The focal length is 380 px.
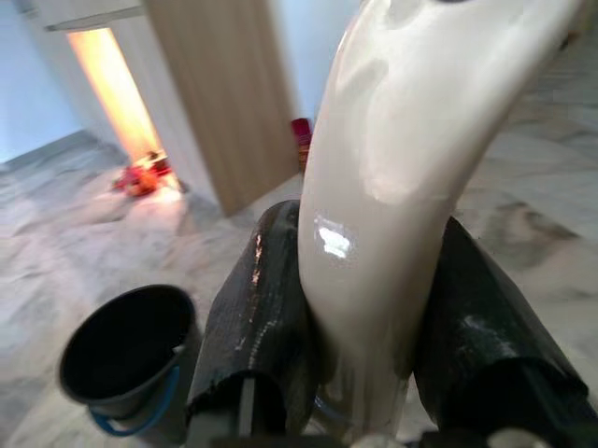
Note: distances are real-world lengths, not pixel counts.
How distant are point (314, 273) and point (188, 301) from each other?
0.832 m

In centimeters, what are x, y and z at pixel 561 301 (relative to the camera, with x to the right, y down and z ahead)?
(63.9, 20.4, 93.0)

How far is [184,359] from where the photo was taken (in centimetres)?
76.6

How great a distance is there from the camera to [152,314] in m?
0.921

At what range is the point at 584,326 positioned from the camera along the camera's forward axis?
87.9 cm

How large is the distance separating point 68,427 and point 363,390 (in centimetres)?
114.7

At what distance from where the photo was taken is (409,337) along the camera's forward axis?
6.3 cm

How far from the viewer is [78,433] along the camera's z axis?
3.001ft

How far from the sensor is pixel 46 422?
0.950 meters

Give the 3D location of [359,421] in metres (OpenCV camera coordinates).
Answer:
(0.011, 0.039, 0.073)

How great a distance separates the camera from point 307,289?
2.42 inches

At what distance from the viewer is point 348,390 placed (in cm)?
6.8

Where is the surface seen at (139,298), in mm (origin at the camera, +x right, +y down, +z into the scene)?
(-384, 191, 899)

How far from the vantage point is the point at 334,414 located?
73mm
